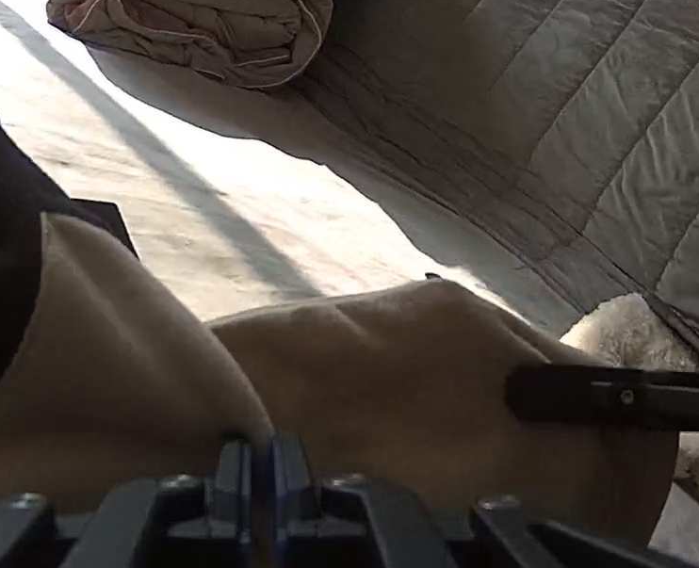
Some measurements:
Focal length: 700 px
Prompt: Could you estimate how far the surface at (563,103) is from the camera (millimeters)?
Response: 1053

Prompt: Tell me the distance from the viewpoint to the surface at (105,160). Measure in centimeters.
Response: 63.7

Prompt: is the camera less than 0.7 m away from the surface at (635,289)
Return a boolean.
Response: false

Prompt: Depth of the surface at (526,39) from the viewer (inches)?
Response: 44.4

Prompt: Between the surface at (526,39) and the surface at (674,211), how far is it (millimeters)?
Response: 415

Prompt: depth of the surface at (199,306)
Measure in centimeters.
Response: 48.5

